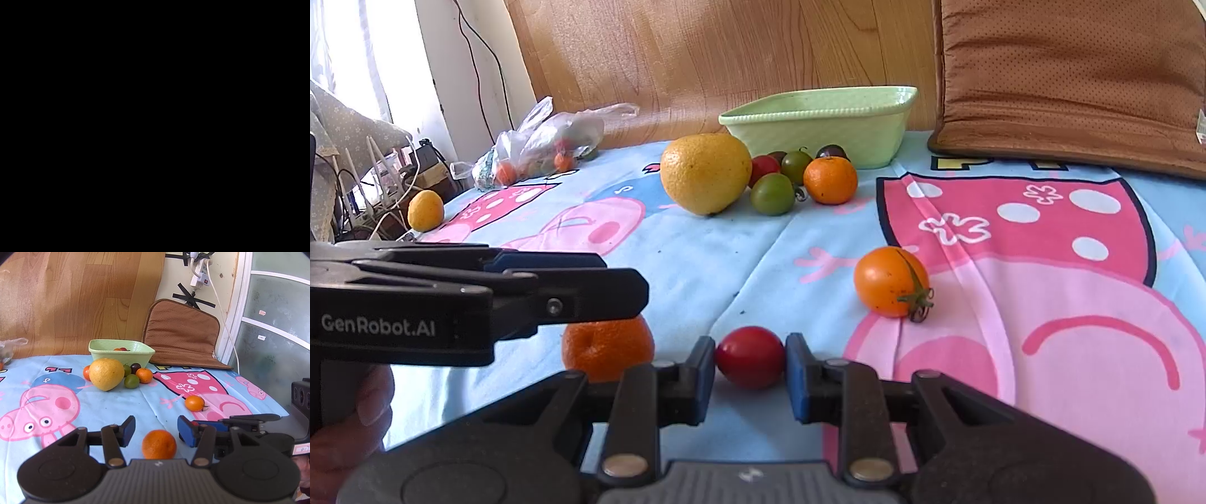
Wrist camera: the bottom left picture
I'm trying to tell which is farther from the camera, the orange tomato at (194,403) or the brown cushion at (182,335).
For the orange tomato at (194,403) versus the brown cushion at (182,335), the deeper object is the brown cushion.
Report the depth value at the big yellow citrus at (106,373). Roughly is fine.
From the viewpoint of this photo, the big yellow citrus at (106,373) is 0.23 m away.
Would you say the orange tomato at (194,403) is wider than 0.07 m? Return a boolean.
False
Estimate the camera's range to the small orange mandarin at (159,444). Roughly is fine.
In this image, the depth of the small orange mandarin at (159,444) is roughly 0.14 m.
